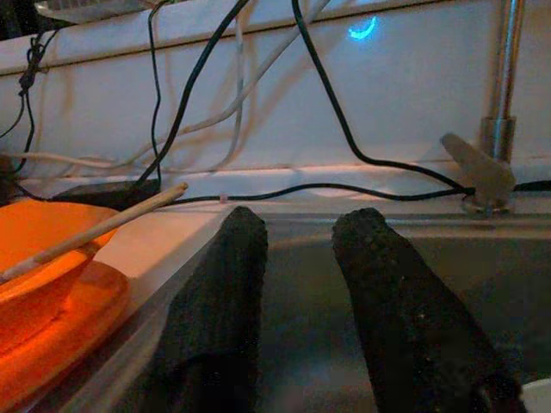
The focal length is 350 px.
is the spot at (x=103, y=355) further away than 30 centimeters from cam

no

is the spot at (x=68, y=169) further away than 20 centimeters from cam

yes

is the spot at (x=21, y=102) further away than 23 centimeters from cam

yes

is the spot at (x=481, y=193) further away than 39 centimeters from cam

no

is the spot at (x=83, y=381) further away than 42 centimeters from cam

no

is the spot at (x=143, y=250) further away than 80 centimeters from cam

no

